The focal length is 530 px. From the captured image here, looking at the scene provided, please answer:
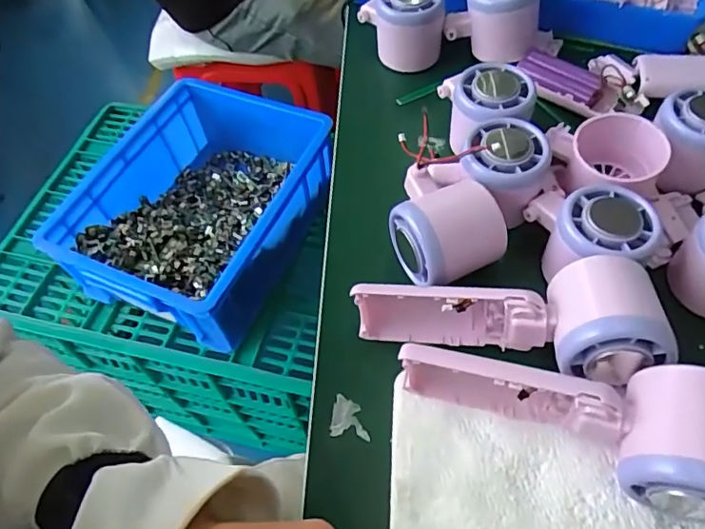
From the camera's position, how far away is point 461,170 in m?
0.331

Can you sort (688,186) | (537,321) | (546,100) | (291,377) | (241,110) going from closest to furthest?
(537,321) < (688,186) < (546,100) < (291,377) < (241,110)

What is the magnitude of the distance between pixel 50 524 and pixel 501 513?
0.708ft

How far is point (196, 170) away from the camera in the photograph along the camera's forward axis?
0.833 metres

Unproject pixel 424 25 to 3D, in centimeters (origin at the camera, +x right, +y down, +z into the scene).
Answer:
(5.7, -18.9, 41.9)

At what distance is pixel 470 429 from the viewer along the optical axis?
284 millimetres

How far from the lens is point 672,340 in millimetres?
253

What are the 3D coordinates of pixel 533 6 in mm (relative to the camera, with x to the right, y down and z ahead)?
(138, -197, 403)

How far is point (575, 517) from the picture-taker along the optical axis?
257 mm

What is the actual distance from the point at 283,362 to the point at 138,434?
40.7 cm

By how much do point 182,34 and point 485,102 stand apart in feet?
2.340

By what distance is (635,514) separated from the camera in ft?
0.836

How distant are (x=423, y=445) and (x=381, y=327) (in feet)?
0.233

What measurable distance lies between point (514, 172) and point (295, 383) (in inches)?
17.39

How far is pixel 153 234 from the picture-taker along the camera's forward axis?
690mm

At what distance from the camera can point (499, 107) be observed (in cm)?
35.1

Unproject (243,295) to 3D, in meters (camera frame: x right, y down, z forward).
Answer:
(-0.135, 0.038, 0.666)

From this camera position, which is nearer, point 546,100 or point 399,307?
point 399,307

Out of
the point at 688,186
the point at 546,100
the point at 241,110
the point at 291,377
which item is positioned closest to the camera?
the point at 688,186

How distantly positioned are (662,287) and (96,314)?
68.4 centimetres

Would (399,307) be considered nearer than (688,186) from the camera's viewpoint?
Yes

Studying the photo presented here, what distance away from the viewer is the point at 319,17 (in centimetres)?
78.8

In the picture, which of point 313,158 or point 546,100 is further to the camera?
point 313,158
